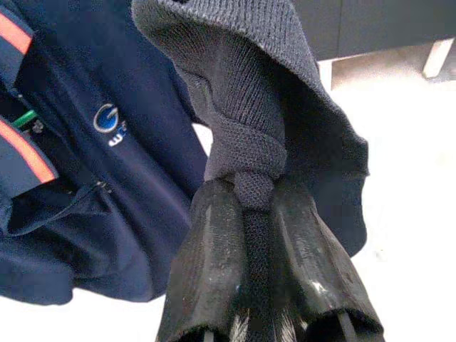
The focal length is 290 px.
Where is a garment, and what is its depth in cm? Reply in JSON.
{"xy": [241, 55], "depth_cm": 7.7}
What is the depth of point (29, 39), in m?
0.223
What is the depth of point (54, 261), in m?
0.369
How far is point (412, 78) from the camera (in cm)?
104.3
